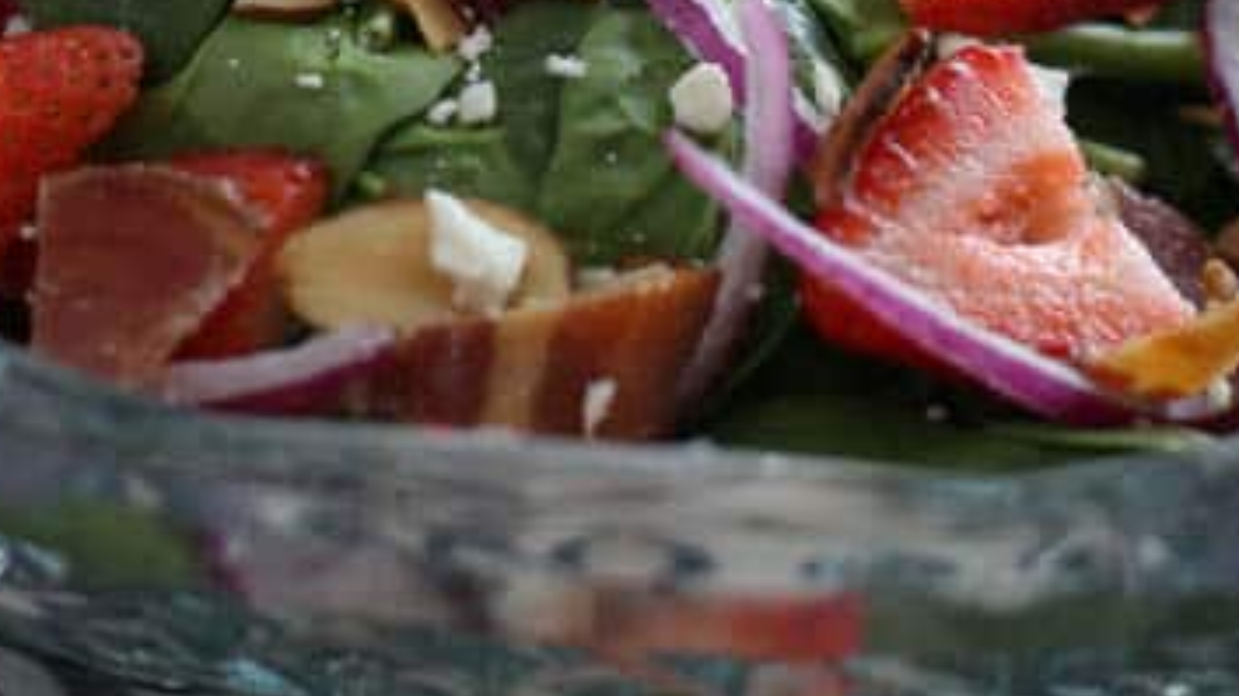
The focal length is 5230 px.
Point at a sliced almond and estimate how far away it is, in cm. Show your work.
Pixel: (400, 267)
Opposite edges: (278, 274), (568, 257)
Size in pixels = √((568 − 278)² + (274 − 257)²) = 290 px
True size ≈ 2.3 cm
Depth = focal length × true size / size in pixels = 5230 × 2.3 / 290 = 41.5 cm
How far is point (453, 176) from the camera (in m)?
0.424
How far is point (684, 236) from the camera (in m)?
0.419
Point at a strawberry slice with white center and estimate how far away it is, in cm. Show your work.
Pixel: (992, 218)
Opposite edges: (866, 134), (1167, 330)
Size in pixels = √((1167 − 866)² + (330 − 134)²) = 359 px
True size ≈ 2.9 cm
Depth = focal length × true size / size in pixels = 5230 × 2.9 / 359 = 42.2 cm
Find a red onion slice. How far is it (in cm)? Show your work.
Pixel: (918, 309)
Opposite edges: (666, 148), (1198, 414)
Size in pixels = √((1198 − 666)² + (414 − 148)²) = 595 px
True size ≈ 4.6 cm
Depth = focal length × true size / size in pixels = 5230 × 4.6 / 595 = 40.4 cm
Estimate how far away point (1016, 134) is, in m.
0.425
